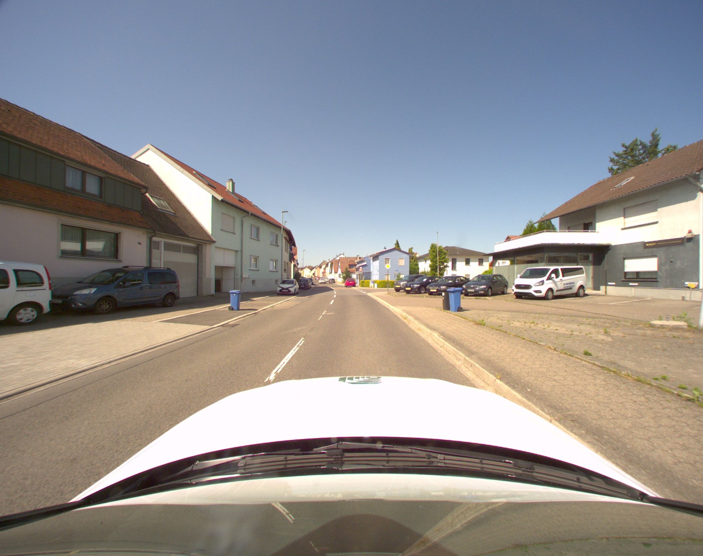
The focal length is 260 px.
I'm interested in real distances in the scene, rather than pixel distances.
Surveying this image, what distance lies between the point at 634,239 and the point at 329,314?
20000mm

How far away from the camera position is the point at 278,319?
32.7ft

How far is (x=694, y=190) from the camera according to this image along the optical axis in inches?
539

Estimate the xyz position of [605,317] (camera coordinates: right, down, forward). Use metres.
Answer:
(8.02, 1.29, 8.46)

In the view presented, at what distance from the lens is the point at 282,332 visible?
759 cm

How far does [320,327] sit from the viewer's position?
8333 millimetres

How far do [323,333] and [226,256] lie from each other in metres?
17.2

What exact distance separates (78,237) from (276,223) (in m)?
17.7

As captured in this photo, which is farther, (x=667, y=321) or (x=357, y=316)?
(x=357, y=316)

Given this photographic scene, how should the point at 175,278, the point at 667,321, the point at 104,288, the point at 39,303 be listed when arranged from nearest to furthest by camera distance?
the point at 667,321 → the point at 39,303 → the point at 104,288 → the point at 175,278

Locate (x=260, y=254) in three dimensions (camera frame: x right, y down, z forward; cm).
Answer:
(-949, -215, 2599)

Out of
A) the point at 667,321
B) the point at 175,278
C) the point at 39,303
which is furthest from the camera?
the point at 175,278

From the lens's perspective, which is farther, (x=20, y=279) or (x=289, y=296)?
(x=289, y=296)

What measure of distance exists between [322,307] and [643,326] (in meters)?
11.4

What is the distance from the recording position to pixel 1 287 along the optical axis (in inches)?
286

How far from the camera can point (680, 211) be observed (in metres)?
14.3

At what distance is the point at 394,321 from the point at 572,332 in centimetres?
475

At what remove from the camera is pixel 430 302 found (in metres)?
14.7

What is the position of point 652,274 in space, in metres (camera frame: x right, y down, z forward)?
(18.21, -0.11, 16.16)

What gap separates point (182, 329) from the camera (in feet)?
26.2

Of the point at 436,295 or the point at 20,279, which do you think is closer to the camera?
the point at 20,279

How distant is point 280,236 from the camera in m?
30.8

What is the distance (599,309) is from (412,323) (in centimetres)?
828
